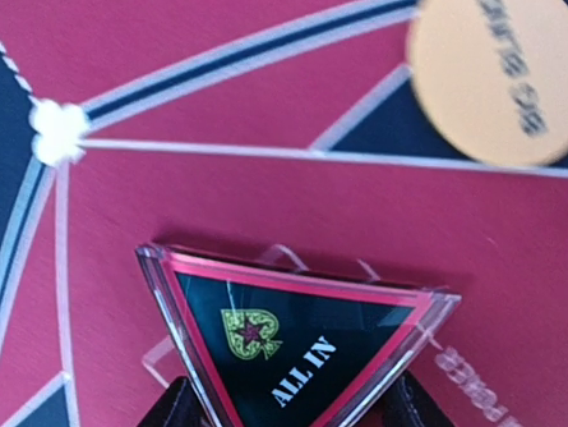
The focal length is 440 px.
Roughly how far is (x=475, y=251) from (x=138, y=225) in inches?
3.05

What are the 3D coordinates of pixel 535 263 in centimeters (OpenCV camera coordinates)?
(6.0, 1.3, 9.4)

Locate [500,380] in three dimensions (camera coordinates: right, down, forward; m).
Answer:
(0.054, 0.043, 0.097)

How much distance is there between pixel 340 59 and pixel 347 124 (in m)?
0.015

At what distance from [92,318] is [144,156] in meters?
0.042

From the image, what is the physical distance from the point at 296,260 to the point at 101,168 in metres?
0.050

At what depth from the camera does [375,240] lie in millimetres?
96

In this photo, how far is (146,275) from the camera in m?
0.092

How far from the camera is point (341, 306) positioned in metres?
0.088

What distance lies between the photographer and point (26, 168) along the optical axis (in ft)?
0.322

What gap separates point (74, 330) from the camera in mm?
101

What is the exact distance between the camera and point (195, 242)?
0.320ft

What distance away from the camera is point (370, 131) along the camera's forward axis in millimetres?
94

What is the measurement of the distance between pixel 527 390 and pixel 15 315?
136 millimetres

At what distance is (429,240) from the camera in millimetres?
95

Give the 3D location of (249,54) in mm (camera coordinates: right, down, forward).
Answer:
(-8, -35, 94)

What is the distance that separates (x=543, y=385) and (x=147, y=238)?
4.20 inches

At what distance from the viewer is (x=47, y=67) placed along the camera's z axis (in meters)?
0.096
